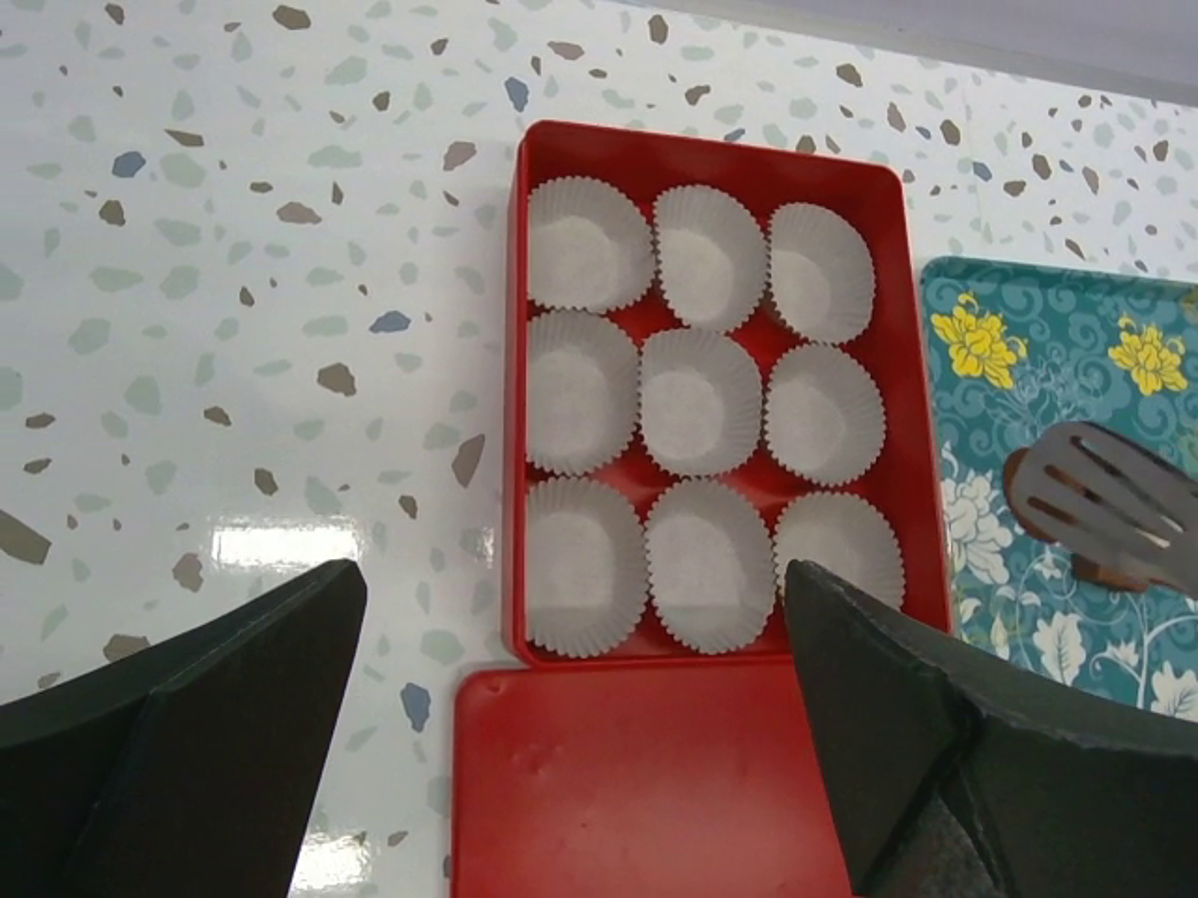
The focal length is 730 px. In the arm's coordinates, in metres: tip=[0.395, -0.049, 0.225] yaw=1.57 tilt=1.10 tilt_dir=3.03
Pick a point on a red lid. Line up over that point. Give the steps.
Red lid: at (633, 781)
Going straight down, the gripper lands at: (503, 607)
Error right in the image ≈ 0.067 m
Error up in the image ≈ -0.079 m
Image right, in the arm's axes = (cos(yaw), sin(yaw)) = (cos(1.57), sin(1.57)) = (0.001, 1.000)
Image up, in the arm's axes = (-sin(yaw), cos(yaw)) = (-1.000, 0.001)
Move = error right × image right + error up × image up = 0.067 × (0.001, 1.000) + (-0.079) × (-1.000, 0.001) = (0.079, 0.067) m
Goal = tip + move = (0.395, -0.049) + (0.079, 0.067) = (0.474, 0.018) m
Distance to move = √(0.079² + 0.067²) = 0.104 m
Lined up to begin with (within 0.02 m)? 0.104 ≥ 0.02, so no
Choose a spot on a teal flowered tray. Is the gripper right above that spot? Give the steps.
Teal flowered tray: at (1034, 347)
Going straight down, the gripper lands at: (503, 607)
Error right in the image ≈ 0.325 m
Error up in the image ≈ 0.161 m
Image right, in the arm's axes = (cos(yaw), sin(yaw)) = (cos(1.57), sin(1.57)) = (0.001, 1.000)
Image up, in the arm's axes = (-sin(yaw), cos(yaw)) = (-1.000, 0.001)
Move = error right × image right + error up × image up = 0.325 × (0.001, 1.000) + 0.161 × (-1.000, 0.001) = (-0.161, 0.325) m
Goal = tip + move = (0.395, -0.049) + (-0.161, 0.325) = (0.234, 0.276) m
Distance to move = √((-0.161)² + 0.325²) = 0.363 m
Lined up (within 0.02 m)? 0.363 ≥ 0.02, so no
